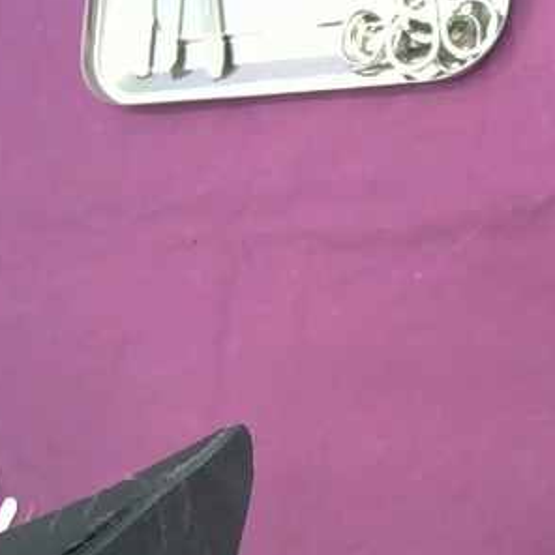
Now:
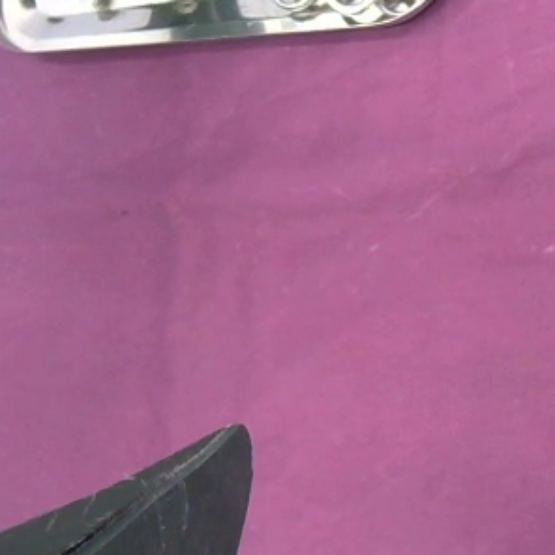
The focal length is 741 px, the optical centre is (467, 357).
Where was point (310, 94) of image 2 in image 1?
[367, 141]
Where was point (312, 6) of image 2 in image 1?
[375, 64]
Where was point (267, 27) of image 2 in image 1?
[334, 82]
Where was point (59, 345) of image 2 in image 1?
[126, 360]
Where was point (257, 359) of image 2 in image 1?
[308, 374]
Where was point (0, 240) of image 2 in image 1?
[81, 265]
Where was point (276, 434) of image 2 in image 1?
[322, 443]
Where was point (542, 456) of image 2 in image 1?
out of view
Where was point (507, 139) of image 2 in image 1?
[541, 182]
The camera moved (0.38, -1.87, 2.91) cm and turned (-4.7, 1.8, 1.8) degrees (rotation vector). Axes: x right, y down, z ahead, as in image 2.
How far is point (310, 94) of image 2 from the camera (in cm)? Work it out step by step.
Match in image 1: (367, 141)
Lens distortion: small
Without the rotation = (367, 141) rotated by (4.7, -1.8, -1.8) degrees = (332, 76)
Parallax in x = 332 − 310 = 22 px
Pixels from centre = 332 − 467 = -135 px
Depth = (focal length × move right − pixels from centre × move ahead) / parallax = (741 × 0.38 − (-135) × 2.91) / 22 = (281.58 − (-392.85)) / 22 = 674.43 / 22 = 30.7 cm
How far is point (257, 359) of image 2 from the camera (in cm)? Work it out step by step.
Match in image 1: (308, 374)
Lens distortion: small
Without the rotation = (308, 374) rotated by (4.7, -1.8, -1.8) degrees = (283, 318)
Parallax in y = 318 − 359 = -41 px
Pixels from centre = 318 − 357 = -39 px
Depth = (focal length × move down − pixels from centre × move ahead) / parallax = (741 × (-1.87) − (-39) × 2.91) / (-41) = (-1385.67 − (-113.49)) / (-41) = -1272.18 / (-41) = 31.0 cm
